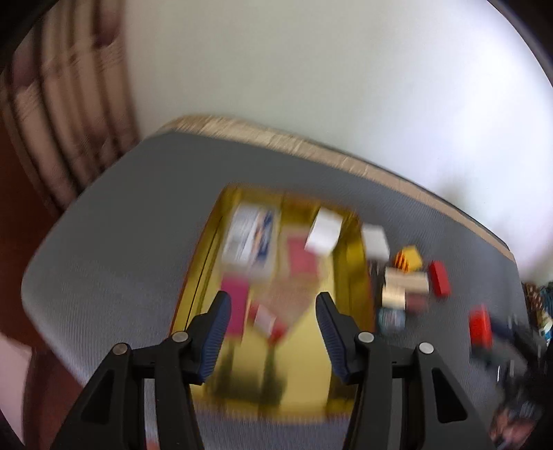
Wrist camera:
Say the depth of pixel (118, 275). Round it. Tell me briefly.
The depth of pixel (118, 275) is 21cm.
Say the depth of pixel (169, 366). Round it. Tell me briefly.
The depth of pixel (169, 366) is 7cm.
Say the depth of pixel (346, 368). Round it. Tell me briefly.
The depth of pixel (346, 368) is 6cm.
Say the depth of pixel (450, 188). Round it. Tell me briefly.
The depth of pixel (450, 188) is 40cm.
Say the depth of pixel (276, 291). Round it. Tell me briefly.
The depth of pixel (276, 291) is 22cm.
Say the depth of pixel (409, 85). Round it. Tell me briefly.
The depth of pixel (409, 85) is 28cm.
